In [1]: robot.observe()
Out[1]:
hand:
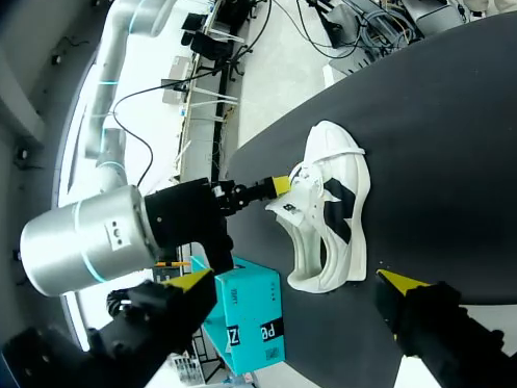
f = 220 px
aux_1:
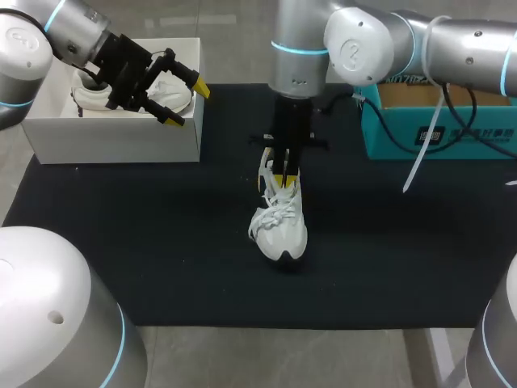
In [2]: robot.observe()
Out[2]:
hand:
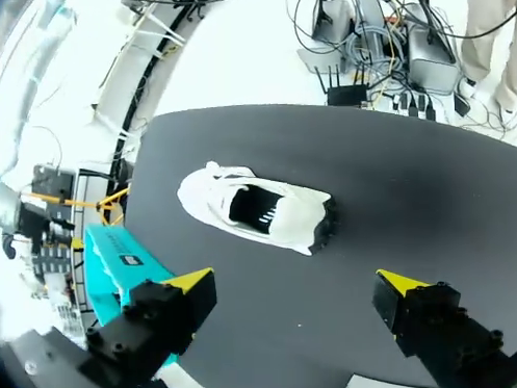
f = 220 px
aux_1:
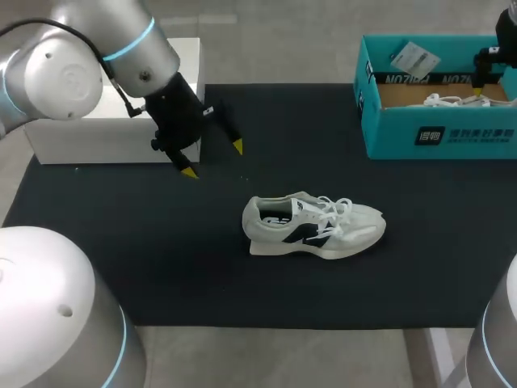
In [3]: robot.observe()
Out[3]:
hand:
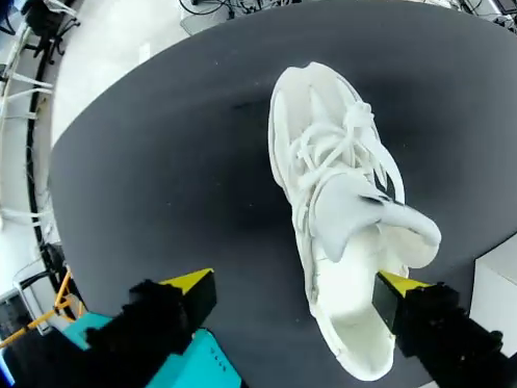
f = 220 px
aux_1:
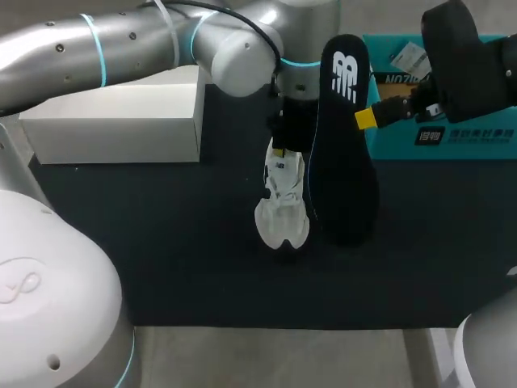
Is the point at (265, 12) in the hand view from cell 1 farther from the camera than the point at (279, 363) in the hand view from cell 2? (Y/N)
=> Y
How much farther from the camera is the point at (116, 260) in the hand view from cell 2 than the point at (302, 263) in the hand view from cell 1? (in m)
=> 0.10 m
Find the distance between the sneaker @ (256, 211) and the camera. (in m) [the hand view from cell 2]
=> About 0.32 m
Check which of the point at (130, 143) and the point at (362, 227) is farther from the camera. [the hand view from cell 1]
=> The point at (130, 143)
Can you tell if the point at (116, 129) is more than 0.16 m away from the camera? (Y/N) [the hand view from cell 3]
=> Y
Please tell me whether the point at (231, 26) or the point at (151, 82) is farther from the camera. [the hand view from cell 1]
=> The point at (231, 26)
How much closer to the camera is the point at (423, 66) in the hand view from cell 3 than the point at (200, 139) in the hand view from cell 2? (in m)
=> 0.30 m
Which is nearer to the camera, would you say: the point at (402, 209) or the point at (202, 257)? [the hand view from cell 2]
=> The point at (402, 209)
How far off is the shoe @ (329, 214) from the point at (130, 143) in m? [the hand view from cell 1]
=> About 3.47 m
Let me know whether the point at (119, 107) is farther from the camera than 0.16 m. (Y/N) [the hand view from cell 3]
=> Y
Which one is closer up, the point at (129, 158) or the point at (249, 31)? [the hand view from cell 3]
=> The point at (249, 31)
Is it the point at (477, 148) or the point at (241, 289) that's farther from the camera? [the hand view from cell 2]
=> The point at (241, 289)
